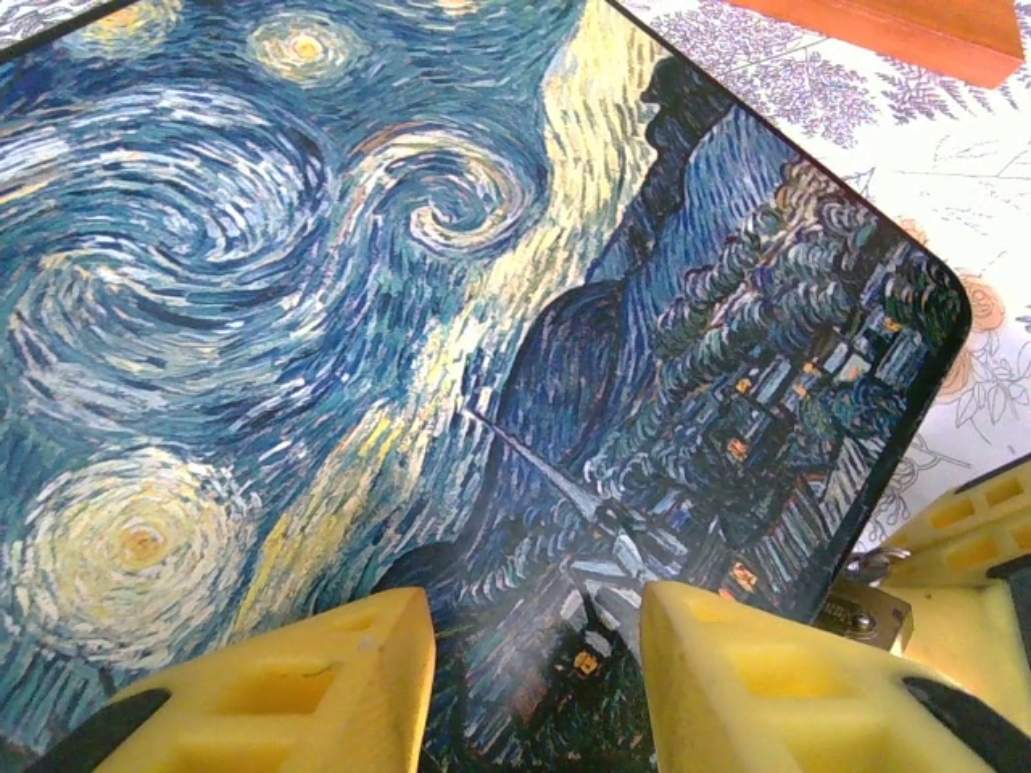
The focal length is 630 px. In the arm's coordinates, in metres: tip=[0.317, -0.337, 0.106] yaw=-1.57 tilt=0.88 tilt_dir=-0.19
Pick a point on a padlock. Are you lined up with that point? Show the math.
Padlock: at (865, 611)
Going straight down, the gripper lands at: (522, 619)
Error right in the picture ≈ 0.079 m
Error up in the picture ≈ 0.003 m
Picture right, in the arm's axes = (cos(yaw), sin(yaw)) = (cos(-1.57), sin(-1.57)) = (0.001, -1.000)
Picture up, in the arm's axes = (-sin(yaw), cos(yaw)) = (1.000, 0.001)
Move = error right * picture right + error up * picture up = 0.079 * (0.001, -1.000) + 0.003 * (1.000, 0.001) = (0.003, -0.079) m
New position = tip + move = (0.317, -0.337) + (0.003, -0.079) = (0.320, -0.416) m
Length of the move = sqrt(0.003^2 + (-0.079)^2) = 0.079 m
Lined up (within 0.02 m)? 0.079 >= 0.02, so no
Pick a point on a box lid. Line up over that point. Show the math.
Box lid: at (403, 322)
Going straight down, the gripper lands at: (522, 619)
Error right in the picture ≈ -0.022 m
Error up in the picture ≈ 0.051 m
Picture right, in the arm's axes = (cos(yaw), sin(yaw)) = (cos(-1.57), sin(-1.57)) = (0.001, -1.000)
Picture up, in the arm's axes = (-sin(yaw), cos(yaw)) = (1.000, 0.001)
Move = error right * picture right + error up * picture up = -0.022 * (0.001, -1.000) + 0.051 * (1.000, 0.001) = (0.051, 0.022) m
New position = tip + move = (0.317, -0.337) + (0.051, 0.022) = (0.368, -0.315) m
Length of the move = sqrt(0.051^2 + 0.022^2) = 0.056 m
Already lined up (within 0.02 m)? 0.056 >= 0.02, so no
